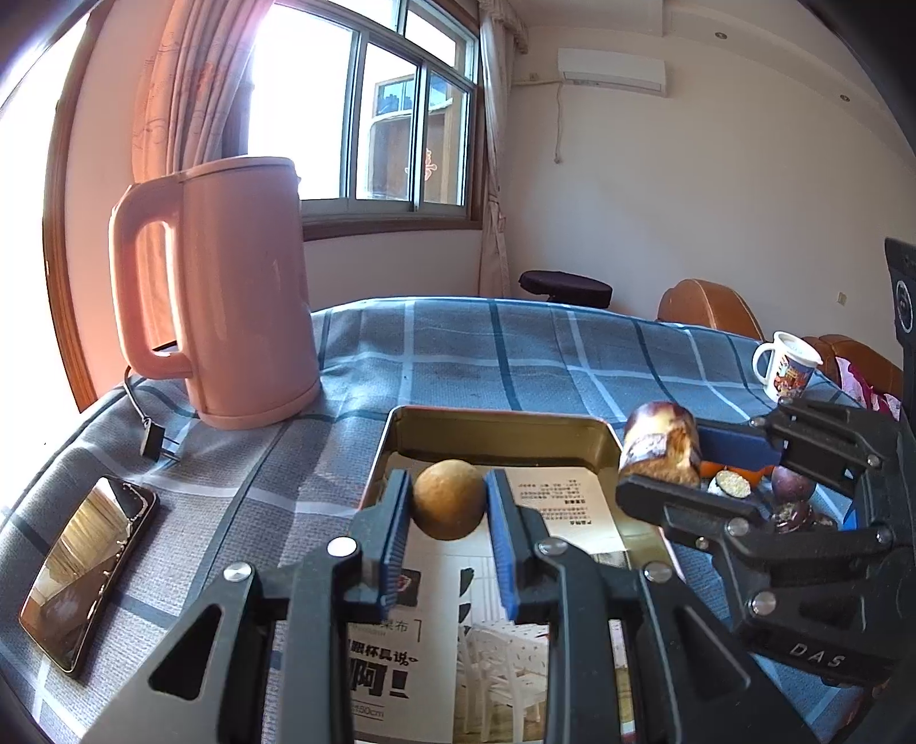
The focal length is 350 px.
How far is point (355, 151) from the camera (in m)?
1.17
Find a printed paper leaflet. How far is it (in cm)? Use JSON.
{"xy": [566, 504], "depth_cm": 21.6}
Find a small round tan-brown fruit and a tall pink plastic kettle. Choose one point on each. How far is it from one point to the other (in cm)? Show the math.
Small round tan-brown fruit: at (448, 499), depth ~ 10.5 cm
Tall pink plastic kettle: at (228, 285), depth ~ 22.9 cm
Offset across the image ~ 21.0 cm
Depth offset = 22.9 - 10.5 = 12.4 cm
Distance = sqrt(offset across the image**2 + depth offset**2) = sqrt(21.0**2 + 12.4**2) = 24.4 cm
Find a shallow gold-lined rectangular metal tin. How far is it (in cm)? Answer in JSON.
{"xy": [498, 427], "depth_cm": 23.7}
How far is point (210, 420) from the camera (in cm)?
26.5
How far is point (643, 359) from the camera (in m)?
0.41
